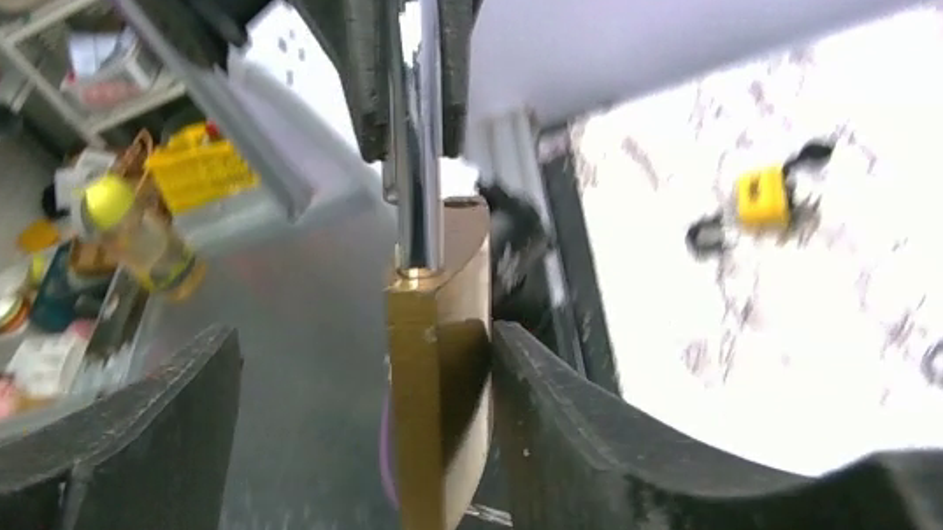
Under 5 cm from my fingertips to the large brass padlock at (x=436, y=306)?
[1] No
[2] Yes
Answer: 2
